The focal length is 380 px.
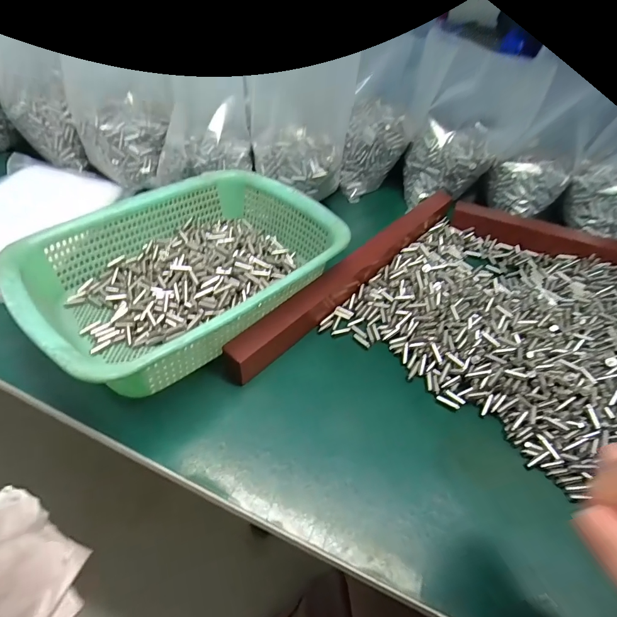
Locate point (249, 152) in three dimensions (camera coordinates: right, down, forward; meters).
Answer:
(-0.083, -0.218, 0.528)

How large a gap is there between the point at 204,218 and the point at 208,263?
0.12m

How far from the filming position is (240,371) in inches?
13.24

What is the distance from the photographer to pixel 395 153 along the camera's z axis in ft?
1.82

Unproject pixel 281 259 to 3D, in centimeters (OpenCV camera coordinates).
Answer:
(-3.2, -5.8, 44.2)

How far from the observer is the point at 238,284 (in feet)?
1.26

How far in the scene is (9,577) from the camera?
0.26 meters

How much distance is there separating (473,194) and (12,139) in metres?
0.76

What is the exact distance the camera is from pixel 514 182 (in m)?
0.52

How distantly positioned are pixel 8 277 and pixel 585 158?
66.7 centimetres

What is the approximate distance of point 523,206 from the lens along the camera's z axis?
52.1 cm

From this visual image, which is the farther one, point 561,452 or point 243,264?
point 243,264

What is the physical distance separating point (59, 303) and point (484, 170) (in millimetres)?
562

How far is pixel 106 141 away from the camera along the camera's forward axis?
51.8cm

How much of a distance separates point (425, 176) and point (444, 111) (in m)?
0.09

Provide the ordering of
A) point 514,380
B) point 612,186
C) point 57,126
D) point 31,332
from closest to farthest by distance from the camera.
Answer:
point 31,332 < point 514,380 < point 612,186 < point 57,126

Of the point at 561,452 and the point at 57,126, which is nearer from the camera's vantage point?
the point at 561,452

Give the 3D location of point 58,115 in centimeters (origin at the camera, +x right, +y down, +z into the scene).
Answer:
(-36.0, -27.7, 54.5)

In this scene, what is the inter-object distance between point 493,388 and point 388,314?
126 mm

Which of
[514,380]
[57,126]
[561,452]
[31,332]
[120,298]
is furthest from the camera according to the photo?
[57,126]

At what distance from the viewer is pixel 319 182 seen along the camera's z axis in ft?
1.68

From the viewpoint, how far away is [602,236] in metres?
0.50

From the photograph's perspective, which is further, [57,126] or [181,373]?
[57,126]
